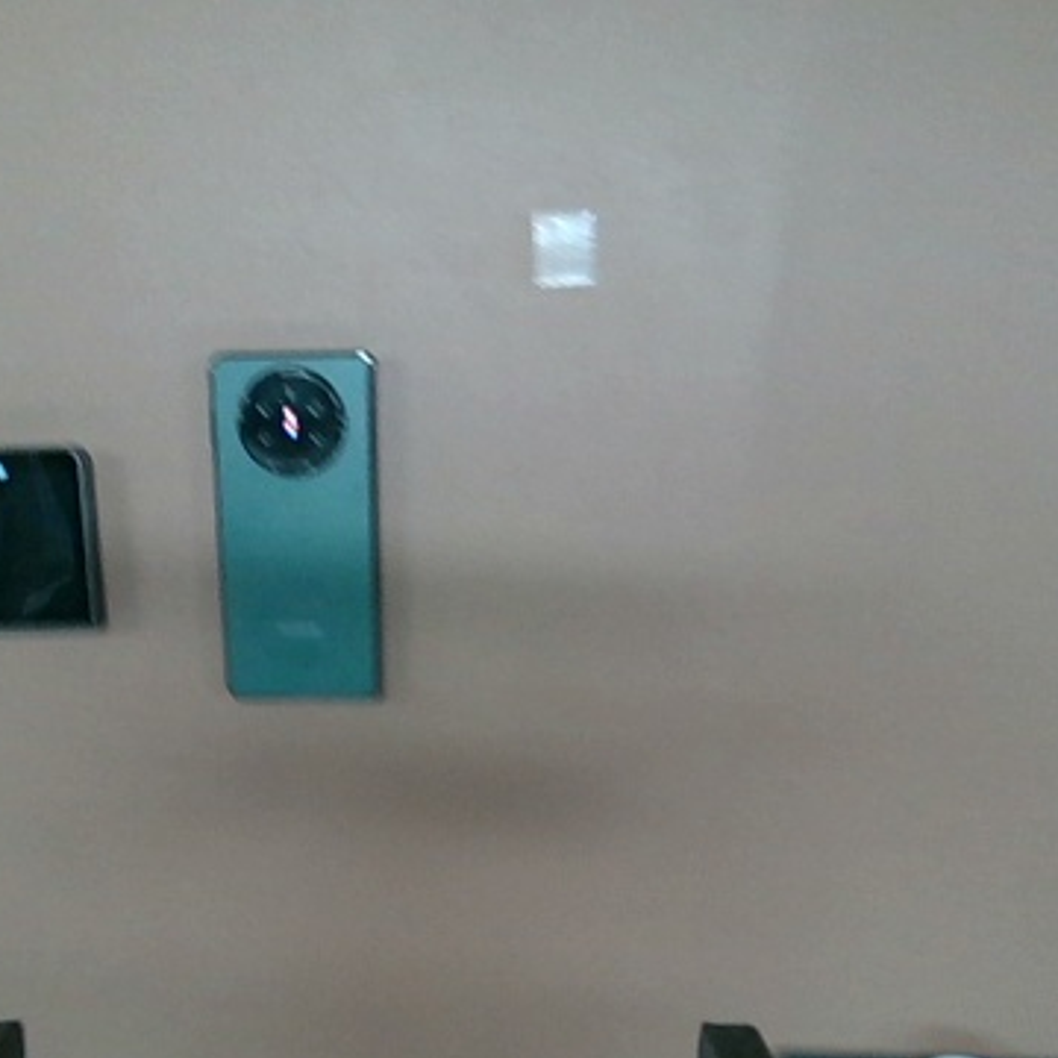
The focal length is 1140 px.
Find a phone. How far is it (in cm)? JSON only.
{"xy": [10, 506], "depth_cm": 50.7}
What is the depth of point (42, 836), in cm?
55.2
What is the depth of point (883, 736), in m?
0.53
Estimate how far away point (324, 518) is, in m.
0.51
